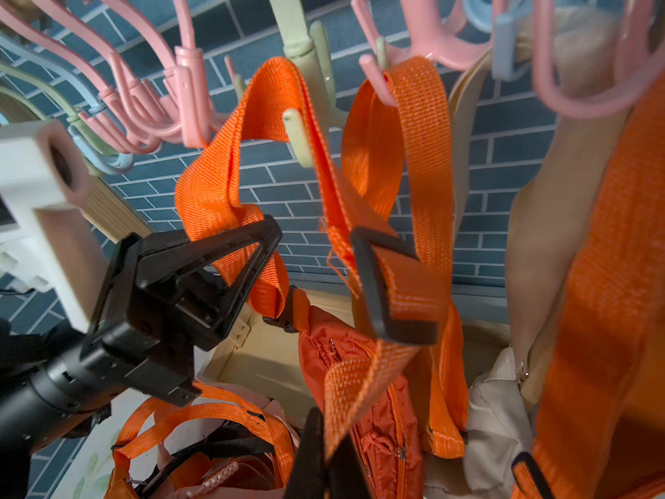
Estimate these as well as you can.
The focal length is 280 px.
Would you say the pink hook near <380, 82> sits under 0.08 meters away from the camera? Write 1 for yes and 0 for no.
0
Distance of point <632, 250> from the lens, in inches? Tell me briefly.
The depth of point <632, 250> is 4.4 inches.
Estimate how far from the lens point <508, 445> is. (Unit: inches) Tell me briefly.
Point <508, 445> has a depth from the camera of 10.2 inches.
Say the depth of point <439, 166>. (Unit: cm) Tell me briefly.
From the lens, point <439, 166> is about 13.8 centimeters away.
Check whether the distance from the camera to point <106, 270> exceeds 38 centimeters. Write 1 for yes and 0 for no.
0
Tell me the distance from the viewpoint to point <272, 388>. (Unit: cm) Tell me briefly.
Along the camera's viewing axis, point <272, 388> is 54.1 centimeters out.
